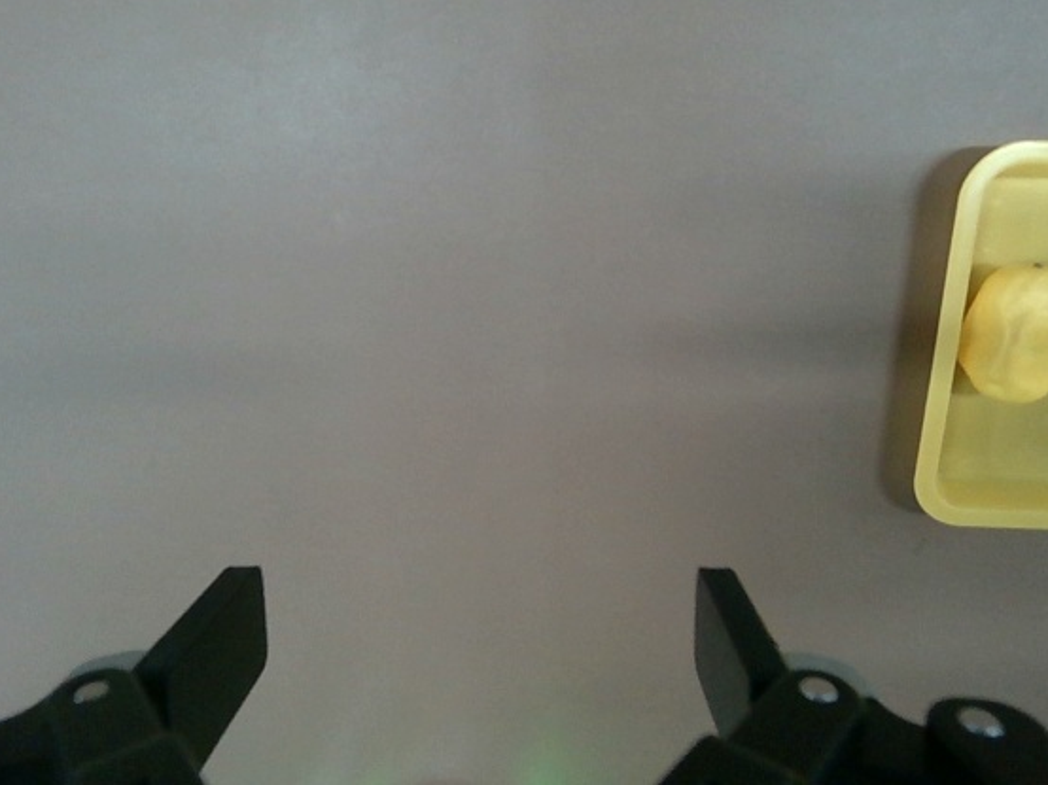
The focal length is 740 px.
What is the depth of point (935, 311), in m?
0.494
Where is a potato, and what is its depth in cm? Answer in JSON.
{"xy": [1020, 333], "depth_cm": 44.4}
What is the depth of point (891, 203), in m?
0.479
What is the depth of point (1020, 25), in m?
0.444
